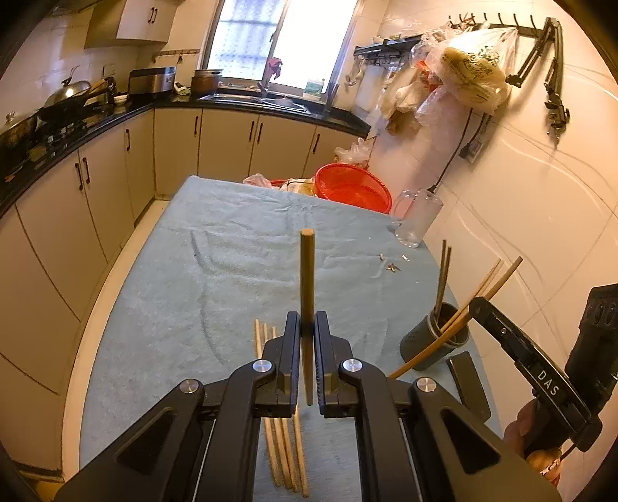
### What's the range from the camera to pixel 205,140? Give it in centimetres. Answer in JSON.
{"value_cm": 131.6}

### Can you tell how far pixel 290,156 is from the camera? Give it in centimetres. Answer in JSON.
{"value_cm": 147.1}

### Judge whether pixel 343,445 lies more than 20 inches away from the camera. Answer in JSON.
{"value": false}

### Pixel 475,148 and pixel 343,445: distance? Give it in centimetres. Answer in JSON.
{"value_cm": 83.2}

